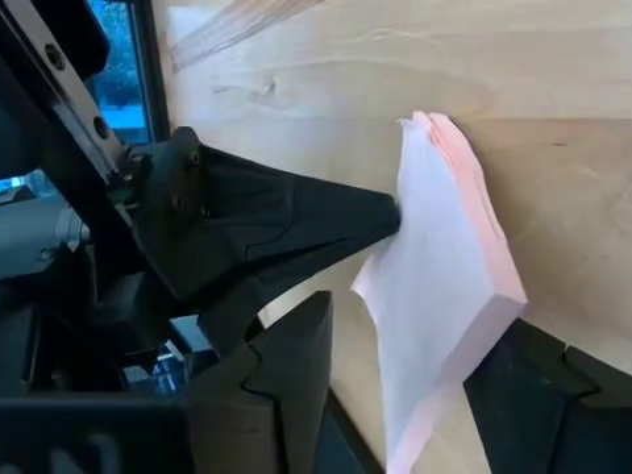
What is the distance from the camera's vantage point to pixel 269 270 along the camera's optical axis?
0.483ft

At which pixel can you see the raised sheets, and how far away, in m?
(445,289), 0.097 m

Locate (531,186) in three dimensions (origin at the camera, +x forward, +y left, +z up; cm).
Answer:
(9.7, -5.1, 1.2)

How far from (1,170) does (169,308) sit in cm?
6.1

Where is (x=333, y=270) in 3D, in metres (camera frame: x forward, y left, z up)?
(0.189, -0.008, -0.015)

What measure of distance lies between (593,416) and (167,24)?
0.39 m

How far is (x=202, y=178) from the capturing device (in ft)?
0.50

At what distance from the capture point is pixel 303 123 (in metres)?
0.19

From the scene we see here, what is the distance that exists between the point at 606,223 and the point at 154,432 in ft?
0.29

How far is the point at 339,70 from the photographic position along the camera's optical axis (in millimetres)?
157

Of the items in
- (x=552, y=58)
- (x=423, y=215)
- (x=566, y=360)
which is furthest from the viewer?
(x=423, y=215)

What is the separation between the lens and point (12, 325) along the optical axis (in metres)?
0.12

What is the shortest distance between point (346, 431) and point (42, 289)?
138 mm

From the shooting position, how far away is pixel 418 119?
123mm

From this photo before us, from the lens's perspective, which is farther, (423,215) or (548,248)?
(423,215)

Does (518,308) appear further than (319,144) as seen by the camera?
No

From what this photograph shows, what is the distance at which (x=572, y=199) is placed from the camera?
0.292 ft

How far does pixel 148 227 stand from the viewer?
12.6 cm
